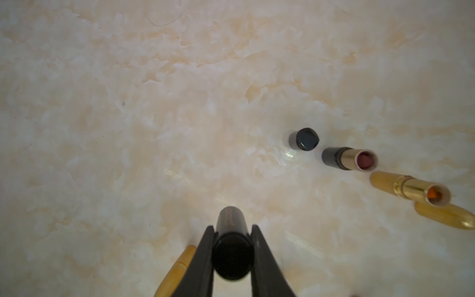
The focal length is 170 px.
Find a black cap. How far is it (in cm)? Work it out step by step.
Pixel: (307, 139)
Opposite edges: (298, 131), (314, 147)
Size in the image = sqrt((314 - 298)^2 + (147 - 131)^2) = 23 px
Actual size: about 2.1 cm
Depth = focal length * actual size / size in the image = 170 * 2.1 / 23 = 15.5 cm
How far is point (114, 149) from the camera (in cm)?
23.5
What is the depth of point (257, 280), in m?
0.069
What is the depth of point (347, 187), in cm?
18.5
